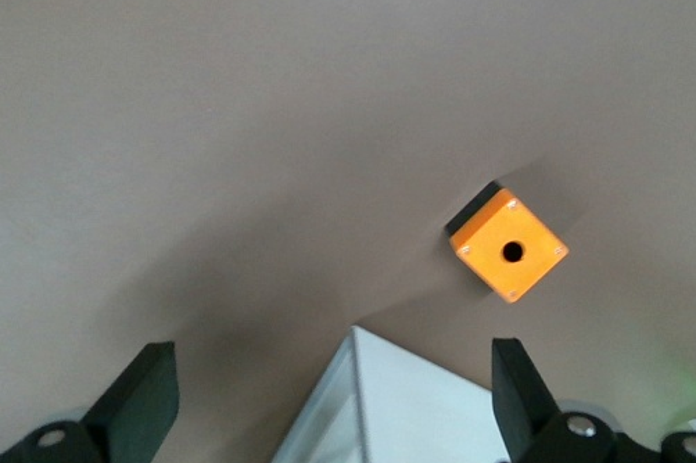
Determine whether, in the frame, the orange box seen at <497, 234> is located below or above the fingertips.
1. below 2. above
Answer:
2.
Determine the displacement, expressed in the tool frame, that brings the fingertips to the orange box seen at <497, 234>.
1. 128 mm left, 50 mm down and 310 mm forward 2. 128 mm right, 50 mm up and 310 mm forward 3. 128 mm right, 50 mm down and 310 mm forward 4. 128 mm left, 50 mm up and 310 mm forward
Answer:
3.
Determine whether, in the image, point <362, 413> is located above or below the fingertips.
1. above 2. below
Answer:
2.
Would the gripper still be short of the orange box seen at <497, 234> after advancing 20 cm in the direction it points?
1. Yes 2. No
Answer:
1.
